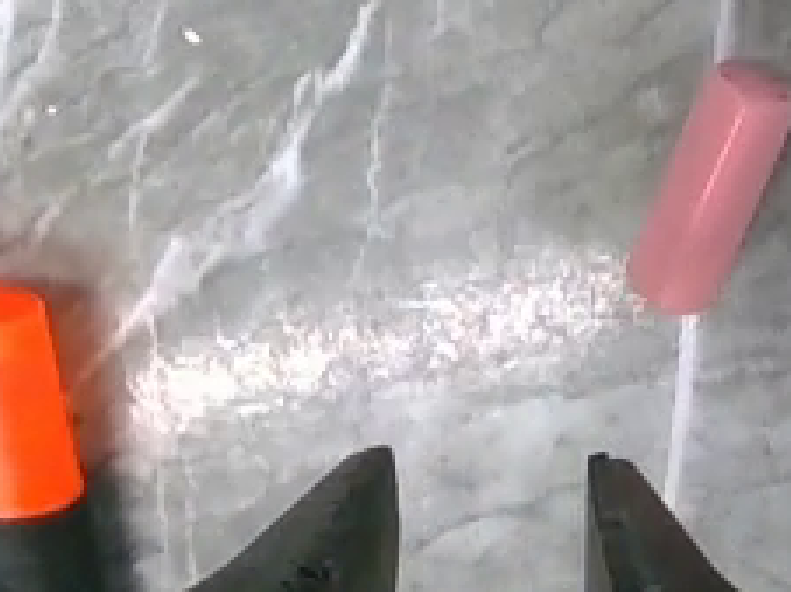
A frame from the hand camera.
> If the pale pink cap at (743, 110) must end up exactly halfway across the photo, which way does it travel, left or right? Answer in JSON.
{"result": "left"}
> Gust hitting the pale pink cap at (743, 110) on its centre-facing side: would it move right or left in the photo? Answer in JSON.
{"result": "right"}
